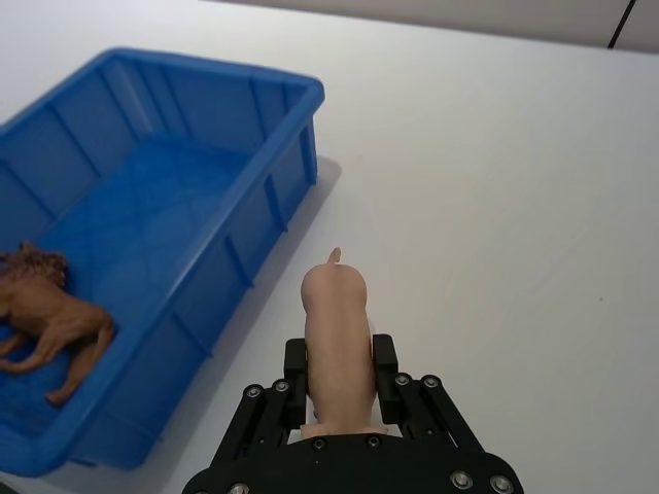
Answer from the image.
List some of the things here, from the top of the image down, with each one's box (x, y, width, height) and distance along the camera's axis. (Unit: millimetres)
- blue plastic bin: [0, 49, 323, 428]; 310 mm
- brown toy lion: [0, 242, 114, 163]; 220 mm

